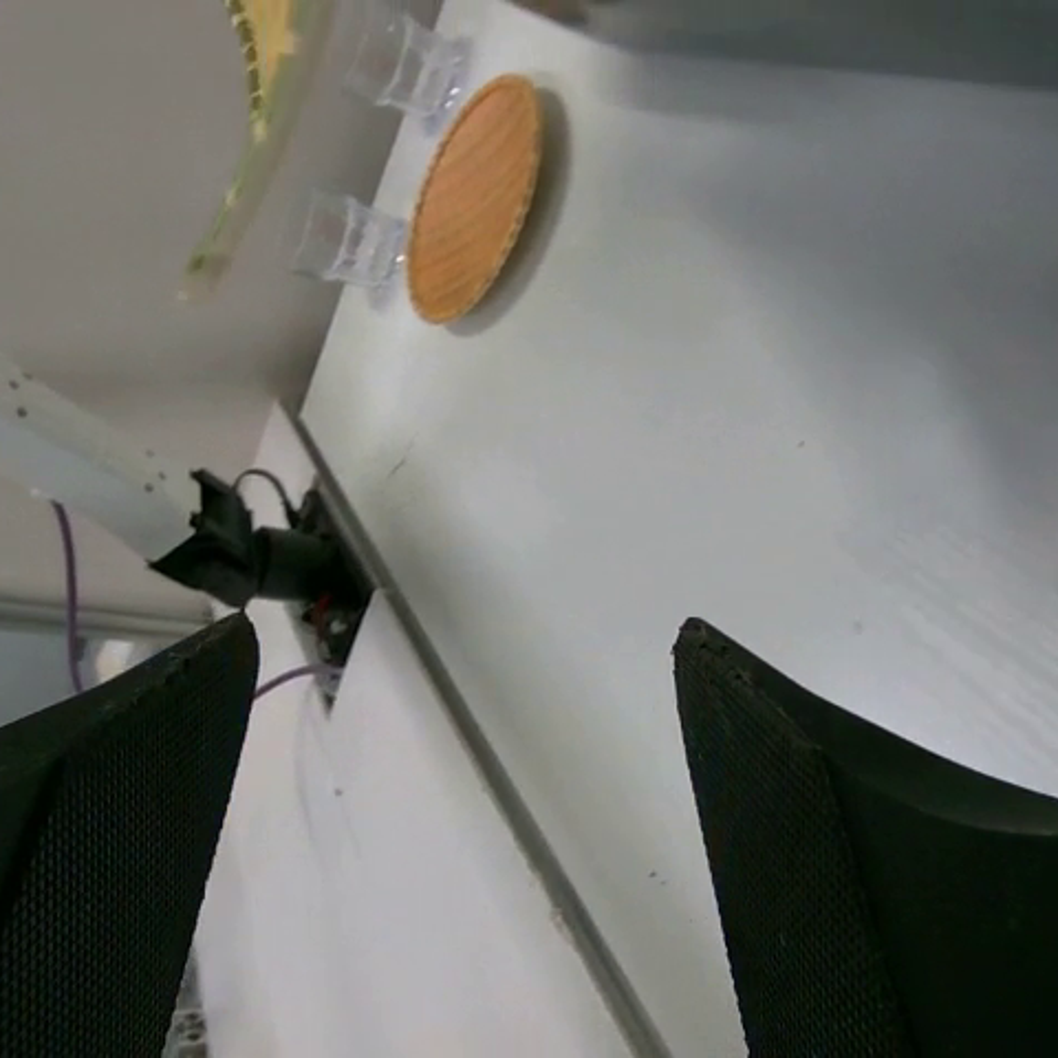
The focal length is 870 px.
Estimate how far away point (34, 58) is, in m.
0.731
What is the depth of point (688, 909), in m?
0.365
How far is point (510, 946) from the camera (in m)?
0.455
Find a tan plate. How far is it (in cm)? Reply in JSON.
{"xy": [474, 197], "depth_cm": 62.9}
